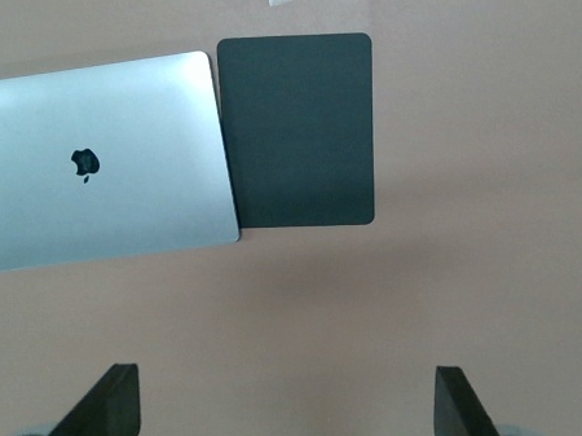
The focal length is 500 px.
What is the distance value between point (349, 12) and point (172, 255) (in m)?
0.333

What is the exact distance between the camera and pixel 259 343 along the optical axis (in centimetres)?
61.3

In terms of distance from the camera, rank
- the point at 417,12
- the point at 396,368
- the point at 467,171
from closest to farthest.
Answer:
the point at 417,12, the point at 467,171, the point at 396,368

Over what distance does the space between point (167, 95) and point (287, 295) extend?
261 mm

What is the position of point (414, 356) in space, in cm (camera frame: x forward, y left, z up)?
(60.3, -14.9, -16.5)

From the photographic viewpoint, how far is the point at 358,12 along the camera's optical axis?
0.500 metres

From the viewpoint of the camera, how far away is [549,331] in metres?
0.581

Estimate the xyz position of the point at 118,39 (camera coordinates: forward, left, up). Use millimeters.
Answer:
(527, 181, 188)

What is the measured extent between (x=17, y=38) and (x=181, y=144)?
0.678 feet

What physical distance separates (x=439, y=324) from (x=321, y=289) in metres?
0.145

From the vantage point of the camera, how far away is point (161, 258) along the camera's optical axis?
0.591 metres

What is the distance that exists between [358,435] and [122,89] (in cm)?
49.6

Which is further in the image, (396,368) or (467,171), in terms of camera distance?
(396,368)

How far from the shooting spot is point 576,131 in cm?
51.6

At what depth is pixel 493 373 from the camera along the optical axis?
601 millimetres

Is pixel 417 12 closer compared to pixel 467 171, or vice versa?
pixel 417 12

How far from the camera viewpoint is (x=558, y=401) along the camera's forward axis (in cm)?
60.5

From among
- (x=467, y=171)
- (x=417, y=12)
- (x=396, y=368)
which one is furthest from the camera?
(x=396, y=368)

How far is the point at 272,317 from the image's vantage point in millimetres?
602

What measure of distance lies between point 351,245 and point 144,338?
27.5cm

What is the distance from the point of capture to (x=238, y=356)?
620mm

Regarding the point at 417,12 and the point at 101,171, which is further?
the point at 101,171

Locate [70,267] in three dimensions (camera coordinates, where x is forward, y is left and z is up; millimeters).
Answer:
(603, 257, -57)
